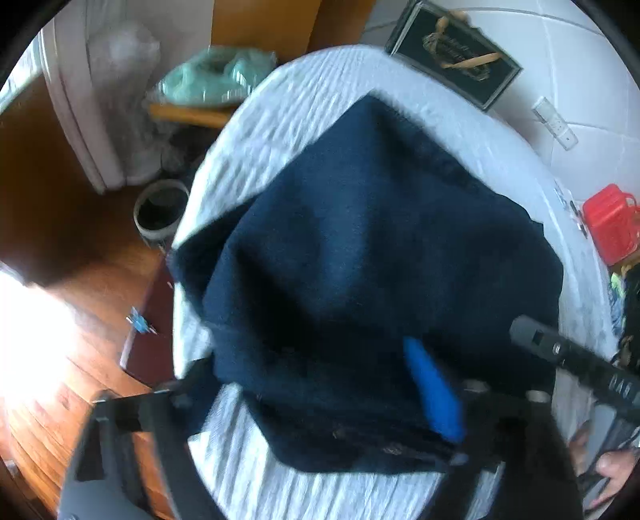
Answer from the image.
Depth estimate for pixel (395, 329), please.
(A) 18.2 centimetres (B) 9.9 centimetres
(B) 9.9 centimetres

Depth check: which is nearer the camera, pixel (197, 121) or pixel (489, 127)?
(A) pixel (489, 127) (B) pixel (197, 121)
(A) pixel (489, 127)

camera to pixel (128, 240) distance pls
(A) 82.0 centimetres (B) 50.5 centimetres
(A) 82.0 centimetres

